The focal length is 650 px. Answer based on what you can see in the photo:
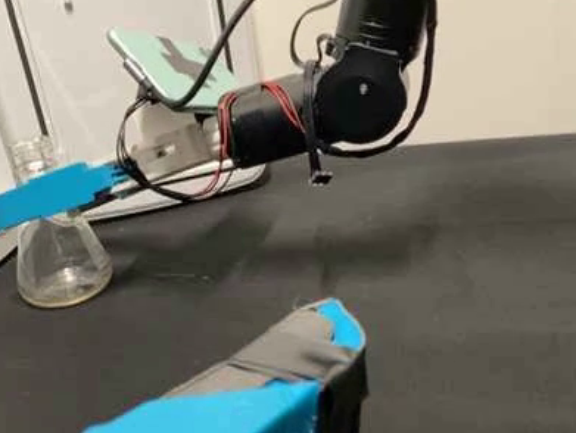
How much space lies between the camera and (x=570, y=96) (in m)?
0.803

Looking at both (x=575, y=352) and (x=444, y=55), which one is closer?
(x=575, y=352)

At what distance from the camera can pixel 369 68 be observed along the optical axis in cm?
44.7

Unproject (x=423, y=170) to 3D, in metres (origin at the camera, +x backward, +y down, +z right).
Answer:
(-0.747, -0.051, 0.149)

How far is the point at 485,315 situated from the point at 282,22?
1.596 feet

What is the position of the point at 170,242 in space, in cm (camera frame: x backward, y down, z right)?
(-63.7, 2.5, -11.6)

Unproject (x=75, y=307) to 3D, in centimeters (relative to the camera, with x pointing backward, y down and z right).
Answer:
(-52.5, 7.4, -17.4)

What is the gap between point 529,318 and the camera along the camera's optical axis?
434 mm

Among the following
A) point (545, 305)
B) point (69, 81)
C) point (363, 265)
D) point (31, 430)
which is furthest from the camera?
point (69, 81)

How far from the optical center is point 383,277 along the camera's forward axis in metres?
0.513

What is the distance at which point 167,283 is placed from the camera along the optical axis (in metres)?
0.547

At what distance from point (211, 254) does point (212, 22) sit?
26.0 centimetres

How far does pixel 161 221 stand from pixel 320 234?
0.187 metres

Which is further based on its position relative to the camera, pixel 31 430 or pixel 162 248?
pixel 162 248

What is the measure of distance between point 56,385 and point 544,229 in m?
0.401

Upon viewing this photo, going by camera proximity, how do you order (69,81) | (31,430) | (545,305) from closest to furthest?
(31,430) < (545,305) < (69,81)

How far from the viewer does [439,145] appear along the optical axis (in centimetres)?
83.1

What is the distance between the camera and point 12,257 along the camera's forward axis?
649 mm

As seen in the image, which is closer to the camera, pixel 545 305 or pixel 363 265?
pixel 545 305

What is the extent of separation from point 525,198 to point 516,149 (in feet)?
0.519

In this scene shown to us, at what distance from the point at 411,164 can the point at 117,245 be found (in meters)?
0.349

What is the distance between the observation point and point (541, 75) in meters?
0.799

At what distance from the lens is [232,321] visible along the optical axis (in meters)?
0.473
